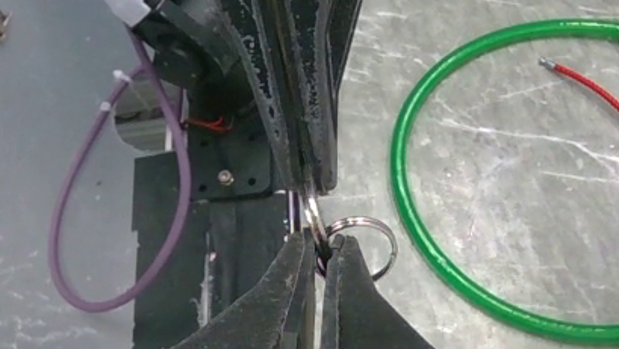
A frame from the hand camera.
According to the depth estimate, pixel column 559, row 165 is 48.9 cm from the camera.
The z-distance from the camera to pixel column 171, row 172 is 54.2 cm.
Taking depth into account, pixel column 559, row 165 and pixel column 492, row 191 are 5.5 cm apart.
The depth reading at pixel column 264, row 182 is 51.7 cm.
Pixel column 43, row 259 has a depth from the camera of 53.3 cm.
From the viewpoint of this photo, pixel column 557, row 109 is 50.9 cm away.
